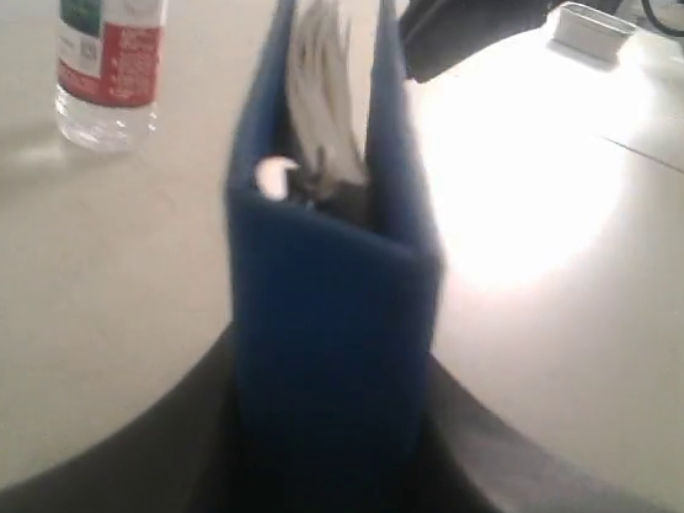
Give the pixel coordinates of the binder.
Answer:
(330, 314)

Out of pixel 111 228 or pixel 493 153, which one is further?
pixel 493 153

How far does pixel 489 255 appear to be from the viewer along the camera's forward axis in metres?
0.416

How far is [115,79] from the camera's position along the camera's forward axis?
0.345 m

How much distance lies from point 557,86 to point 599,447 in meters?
0.619

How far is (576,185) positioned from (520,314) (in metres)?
0.231

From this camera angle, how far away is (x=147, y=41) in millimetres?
338

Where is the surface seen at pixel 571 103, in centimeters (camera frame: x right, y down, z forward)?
(28.1, -18.8, 75.1)

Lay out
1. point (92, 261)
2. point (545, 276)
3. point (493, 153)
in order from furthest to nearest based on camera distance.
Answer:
point (493, 153)
point (545, 276)
point (92, 261)

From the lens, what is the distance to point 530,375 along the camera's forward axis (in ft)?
1.073

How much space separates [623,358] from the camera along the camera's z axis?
0.360 m

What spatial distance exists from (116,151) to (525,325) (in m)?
0.274

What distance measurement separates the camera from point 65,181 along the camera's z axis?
365 mm

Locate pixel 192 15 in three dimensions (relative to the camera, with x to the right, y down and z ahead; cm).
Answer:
(-16.4, -26.5, 65.2)

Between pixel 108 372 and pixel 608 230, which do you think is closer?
pixel 108 372

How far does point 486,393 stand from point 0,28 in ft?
1.523

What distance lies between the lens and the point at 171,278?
12.60 inches

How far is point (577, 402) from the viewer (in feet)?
1.047
